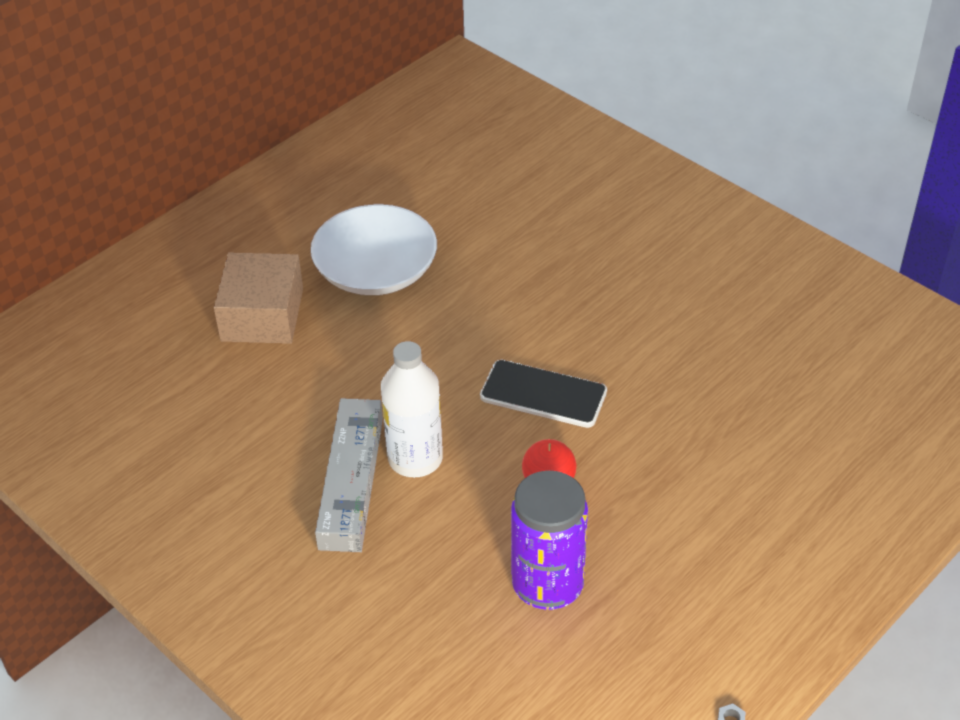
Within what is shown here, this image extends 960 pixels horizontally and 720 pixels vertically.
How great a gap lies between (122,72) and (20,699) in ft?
3.342

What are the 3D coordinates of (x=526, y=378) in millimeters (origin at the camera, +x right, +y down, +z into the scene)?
(56, 22, 1812)

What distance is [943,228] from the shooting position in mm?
2162

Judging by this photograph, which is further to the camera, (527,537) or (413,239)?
(413,239)

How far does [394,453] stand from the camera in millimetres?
1702

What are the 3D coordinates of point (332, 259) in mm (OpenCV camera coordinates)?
(-193, -132, 1960)

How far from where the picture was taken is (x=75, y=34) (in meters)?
1.783

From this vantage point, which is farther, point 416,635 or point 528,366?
point 528,366

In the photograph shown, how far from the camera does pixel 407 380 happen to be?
162.2 centimetres

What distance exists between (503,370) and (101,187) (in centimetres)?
58.2

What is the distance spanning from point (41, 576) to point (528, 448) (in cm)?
89.8

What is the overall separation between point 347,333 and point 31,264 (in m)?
0.418

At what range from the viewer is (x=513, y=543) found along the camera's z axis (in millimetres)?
1546

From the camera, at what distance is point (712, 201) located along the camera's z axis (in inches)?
80.47

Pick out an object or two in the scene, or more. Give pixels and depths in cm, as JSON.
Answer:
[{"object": "phone", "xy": [544, 393], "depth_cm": 179.5}, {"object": "box", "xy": [259, 298], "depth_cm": 184.1}]

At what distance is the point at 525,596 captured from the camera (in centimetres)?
158.3

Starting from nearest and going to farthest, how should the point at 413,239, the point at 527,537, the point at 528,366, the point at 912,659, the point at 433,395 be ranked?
the point at 527,537
the point at 433,395
the point at 528,366
the point at 413,239
the point at 912,659

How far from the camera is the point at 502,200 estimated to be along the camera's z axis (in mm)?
2054
